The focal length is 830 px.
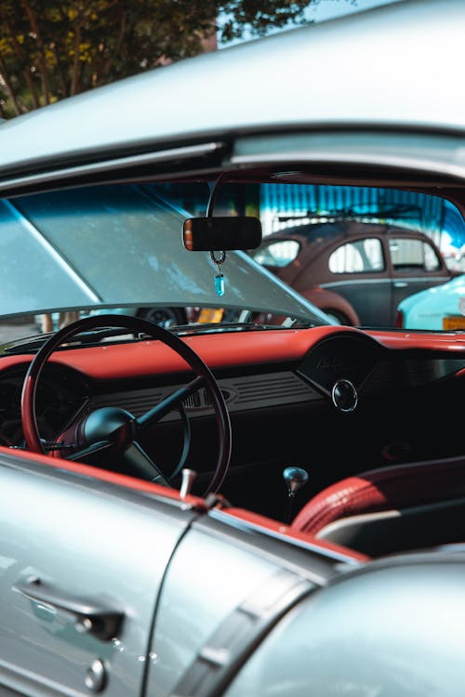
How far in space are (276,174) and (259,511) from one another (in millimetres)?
1571

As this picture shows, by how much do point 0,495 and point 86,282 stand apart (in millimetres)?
945

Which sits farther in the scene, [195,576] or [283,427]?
[283,427]

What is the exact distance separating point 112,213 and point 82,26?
11526mm

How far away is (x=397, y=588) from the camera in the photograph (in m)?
1.09

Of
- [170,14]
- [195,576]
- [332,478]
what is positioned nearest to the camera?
[195,576]

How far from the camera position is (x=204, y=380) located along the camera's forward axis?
2.33 m

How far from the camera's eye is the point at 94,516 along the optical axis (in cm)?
150

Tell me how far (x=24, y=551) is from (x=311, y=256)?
9478mm

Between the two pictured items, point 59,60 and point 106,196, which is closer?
point 106,196

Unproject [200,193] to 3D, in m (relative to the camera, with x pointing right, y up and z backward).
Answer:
(-0.08, 0.40, -2.13)

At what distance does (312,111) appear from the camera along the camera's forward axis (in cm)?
103

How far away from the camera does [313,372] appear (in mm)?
3260

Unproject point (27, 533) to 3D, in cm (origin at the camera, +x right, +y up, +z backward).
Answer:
(-39, -35, -158)

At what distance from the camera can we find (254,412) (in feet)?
10.5

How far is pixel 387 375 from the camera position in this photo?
327 cm

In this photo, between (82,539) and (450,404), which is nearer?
(82,539)

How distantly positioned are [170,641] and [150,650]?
0.05 m

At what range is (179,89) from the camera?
3.93 ft

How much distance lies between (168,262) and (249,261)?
26.4 inches

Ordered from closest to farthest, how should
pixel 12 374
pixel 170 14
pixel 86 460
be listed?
pixel 86 460
pixel 12 374
pixel 170 14

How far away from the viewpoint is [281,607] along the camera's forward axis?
3.88 feet

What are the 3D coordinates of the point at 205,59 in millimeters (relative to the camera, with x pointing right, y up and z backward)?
(-41, 431, -1240)
